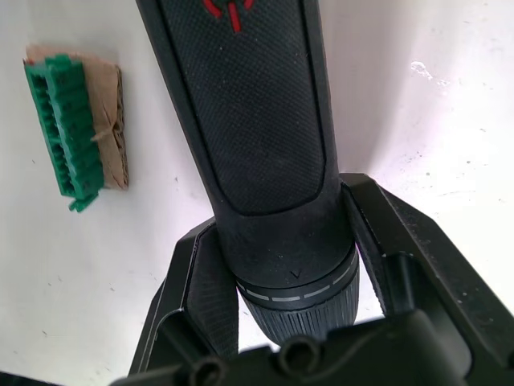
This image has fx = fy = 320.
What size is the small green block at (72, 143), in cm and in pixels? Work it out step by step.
Actual span ~ 5.2 cm
Opposite edges: (51, 58), (87, 205)
Apparent span = sqrt((87 - 51)**2 + (205 - 58)**2) = 151 px
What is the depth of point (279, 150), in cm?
6.8
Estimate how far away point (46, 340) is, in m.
0.196
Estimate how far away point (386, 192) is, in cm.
7.7
